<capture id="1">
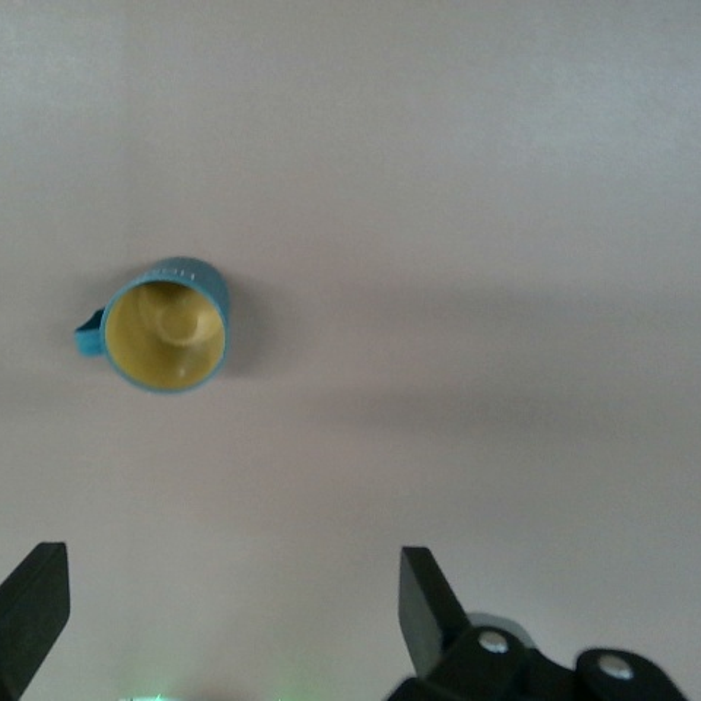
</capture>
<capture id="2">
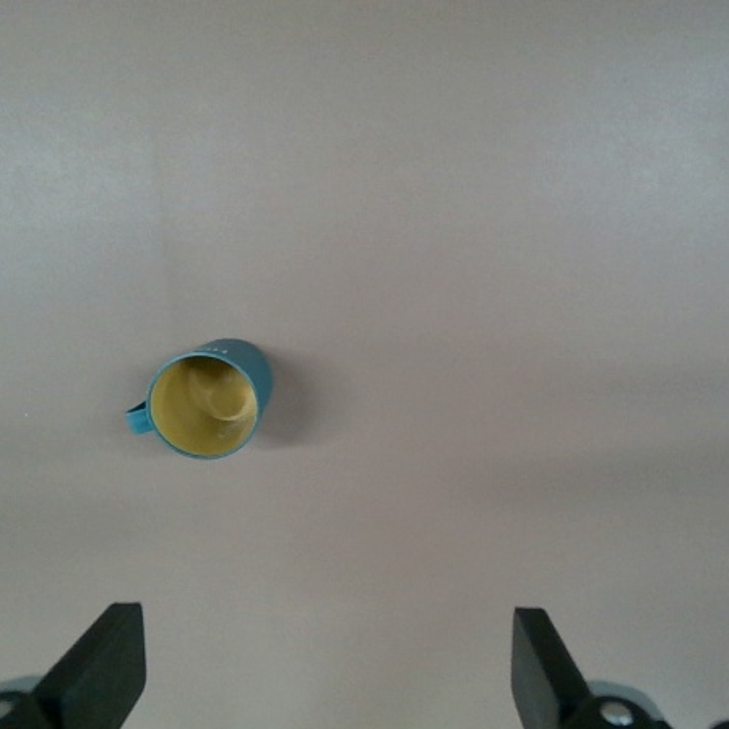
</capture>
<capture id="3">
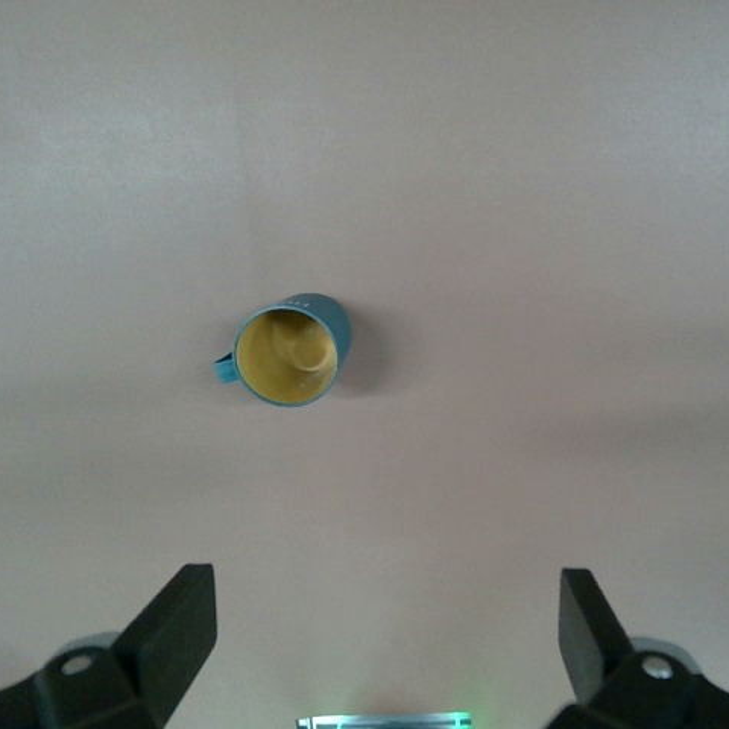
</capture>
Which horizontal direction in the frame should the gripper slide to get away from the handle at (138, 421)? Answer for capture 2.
right

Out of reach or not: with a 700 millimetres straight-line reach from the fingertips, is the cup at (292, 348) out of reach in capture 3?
No.

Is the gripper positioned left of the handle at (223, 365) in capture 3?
No.

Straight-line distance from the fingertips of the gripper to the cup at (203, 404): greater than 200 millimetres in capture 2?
Yes.

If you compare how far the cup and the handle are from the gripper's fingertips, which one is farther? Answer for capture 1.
cup

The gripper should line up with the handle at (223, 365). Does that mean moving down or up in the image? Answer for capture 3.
up

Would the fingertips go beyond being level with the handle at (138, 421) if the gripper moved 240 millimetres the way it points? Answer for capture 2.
No.

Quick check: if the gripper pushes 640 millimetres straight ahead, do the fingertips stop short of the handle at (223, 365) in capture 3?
No.

